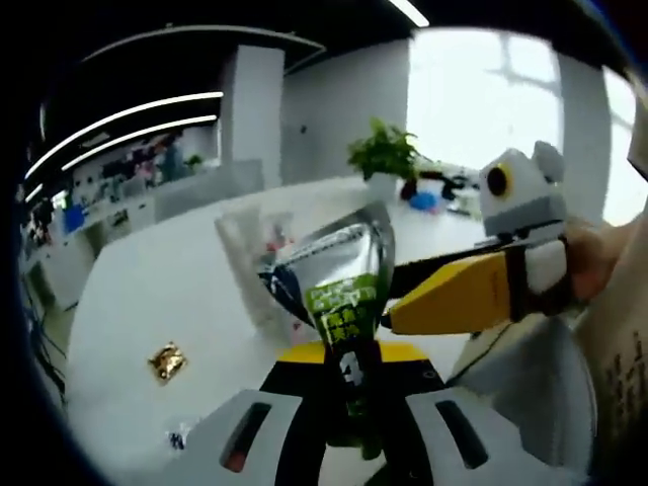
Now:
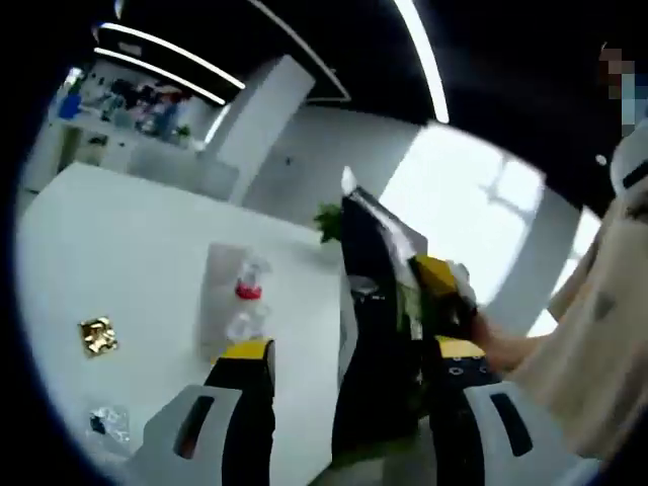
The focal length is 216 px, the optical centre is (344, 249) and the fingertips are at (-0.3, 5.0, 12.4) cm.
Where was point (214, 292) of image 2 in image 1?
[243, 266]
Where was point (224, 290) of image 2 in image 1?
[250, 259]
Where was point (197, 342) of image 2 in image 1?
[256, 324]
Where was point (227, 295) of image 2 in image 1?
[258, 262]
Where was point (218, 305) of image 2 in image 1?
[254, 276]
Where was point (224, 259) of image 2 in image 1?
[236, 230]
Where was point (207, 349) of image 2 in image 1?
[268, 327]
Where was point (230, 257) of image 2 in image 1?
[240, 222]
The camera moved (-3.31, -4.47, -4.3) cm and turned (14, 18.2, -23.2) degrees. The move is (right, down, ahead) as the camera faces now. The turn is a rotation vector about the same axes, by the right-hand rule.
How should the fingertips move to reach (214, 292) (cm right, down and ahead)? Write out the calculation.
Same point in image 1: (243, 266)
Lens distortion: too large to triangulate
Estimated depth ≈ 21.6 cm
Right of the camera ≈ -15.4 cm
Down from the camera ≈ 5.0 cm
From the fingertips = (right, down, depth) − fingertips = (-15.4, 5.0, 21.6) − (-0.3, 5.0, 12.4) = (-15.1, 0.0, 9.2) cm
Is that point where the fingertips would close? no
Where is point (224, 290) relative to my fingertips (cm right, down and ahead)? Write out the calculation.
Same point in image 1: (250, 259)
Lens distortion: too large to triangulate
Estimated depth ≈ 22.9 cm
Right of the camera ≈ -14.7 cm
Down from the camera ≈ 5.0 cm
From the fingertips = (right, down, depth) − fingertips = (-14.7, 5.0, 22.9) − (-0.3, 5.0, 12.4) = (-14.4, 0.0, 10.5) cm
Is that point where the fingertips would close? no
